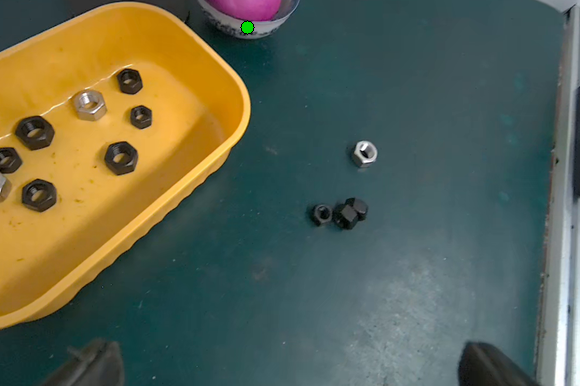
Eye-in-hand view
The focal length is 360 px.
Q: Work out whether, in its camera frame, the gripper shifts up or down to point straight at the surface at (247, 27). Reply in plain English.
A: Seen from the hand camera, aiming at the surface at (247, 27) calls for a shift up.
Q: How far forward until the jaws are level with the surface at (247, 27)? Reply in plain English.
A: For the fingertips to be even with the surface at (247, 27), the arm must advance 31.6 cm.
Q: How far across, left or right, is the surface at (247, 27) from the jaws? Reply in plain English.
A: To line the gripper up with the surface at (247, 27), it needs to move 4.3 cm left.
